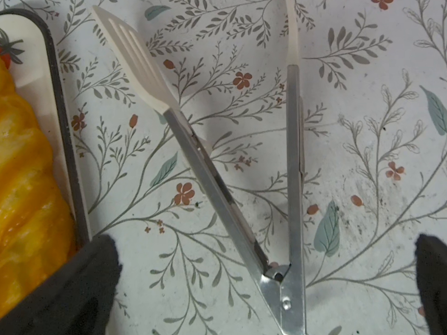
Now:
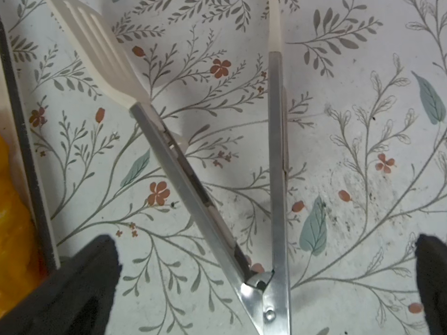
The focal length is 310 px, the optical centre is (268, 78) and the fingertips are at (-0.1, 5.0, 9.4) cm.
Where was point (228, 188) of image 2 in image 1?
[248, 191]
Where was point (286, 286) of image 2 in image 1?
[301, 283]
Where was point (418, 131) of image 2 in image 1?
[426, 141]
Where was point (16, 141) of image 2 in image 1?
[60, 143]
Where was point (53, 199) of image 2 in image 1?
[90, 196]
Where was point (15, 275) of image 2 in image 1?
[57, 261]
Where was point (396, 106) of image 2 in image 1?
[405, 117]
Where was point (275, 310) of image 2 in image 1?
[291, 300]
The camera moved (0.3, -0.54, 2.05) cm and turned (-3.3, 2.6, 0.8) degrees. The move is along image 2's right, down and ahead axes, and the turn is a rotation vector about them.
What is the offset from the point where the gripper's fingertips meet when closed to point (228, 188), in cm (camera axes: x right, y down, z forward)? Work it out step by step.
Match in image 1: (248, 191)
Lens distortion: small, but non-square pixels can throw off triangulation
Depth ≈ 20.7 cm
Right of the camera ≈ -2.6 cm
Down from the camera ≈ 6.9 cm
Offset = (right, down, depth) − fingertips = (-2.6, 6.9, 20.7) − (-0.1, 5.0, 9.4) = (-2.5, 1.9, 11.3) cm
Is that point where the fingertips would close? no
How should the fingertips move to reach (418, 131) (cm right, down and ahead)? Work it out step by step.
Match in image 1: (426, 141)
Lens distortion: small, but non-square pixels can throw off triangulation
Depth ≈ 20.6 cm
Right of the camera ≈ 10.0 cm
Down from the camera ≈ 3.3 cm
Offset = (right, down, depth) − fingertips = (10.0, 3.3, 20.6) − (-0.1, 5.0, 9.4) = (10.1, -1.7, 11.2) cm
Is that point where the fingertips would close? no
